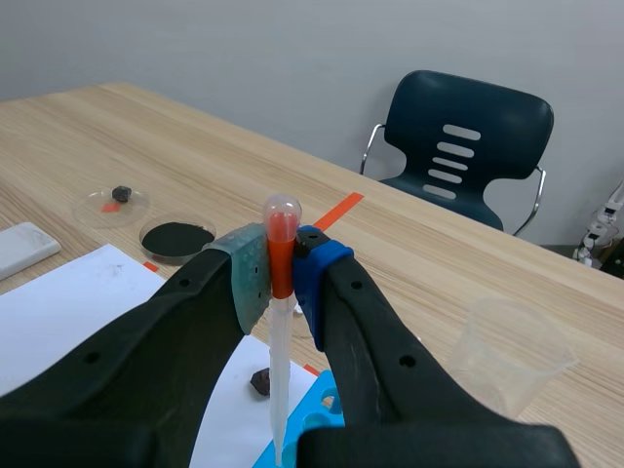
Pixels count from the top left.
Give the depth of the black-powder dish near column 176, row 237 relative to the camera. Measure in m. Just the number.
0.475
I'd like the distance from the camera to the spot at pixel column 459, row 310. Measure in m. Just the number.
0.442
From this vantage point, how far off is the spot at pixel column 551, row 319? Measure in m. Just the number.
0.451
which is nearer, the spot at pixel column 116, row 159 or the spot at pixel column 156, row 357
spot at pixel column 156, row 357
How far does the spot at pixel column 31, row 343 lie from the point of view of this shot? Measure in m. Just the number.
0.333
